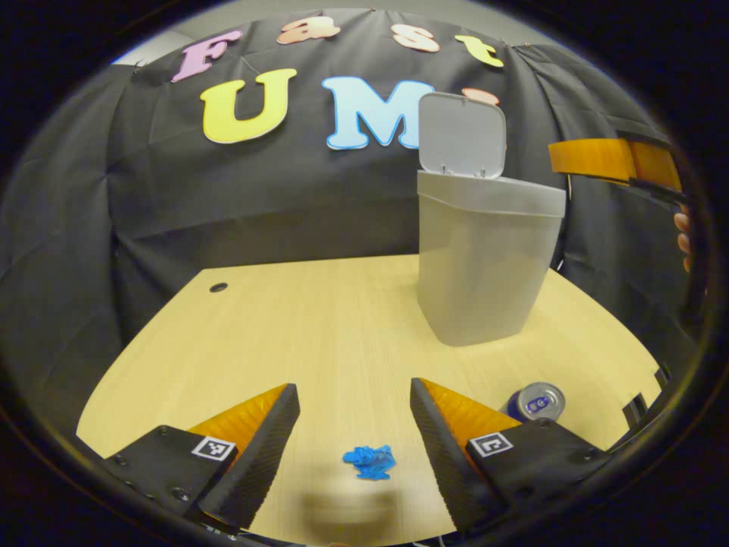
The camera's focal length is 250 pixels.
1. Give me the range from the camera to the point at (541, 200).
Around 28.7 cm.
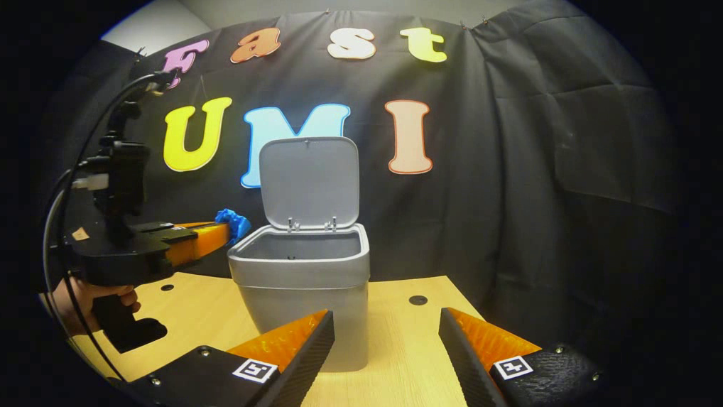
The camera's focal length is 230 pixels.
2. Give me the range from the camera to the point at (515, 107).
Around 63.4 cm.
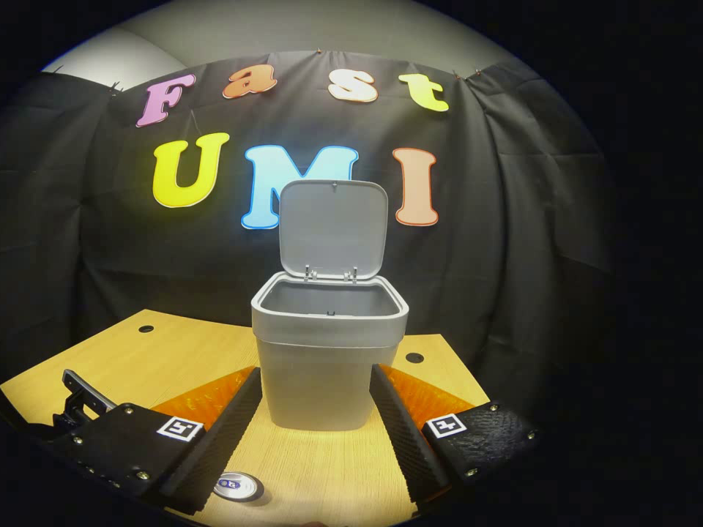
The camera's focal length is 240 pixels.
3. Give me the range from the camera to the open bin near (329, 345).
Around 25.6 cm.
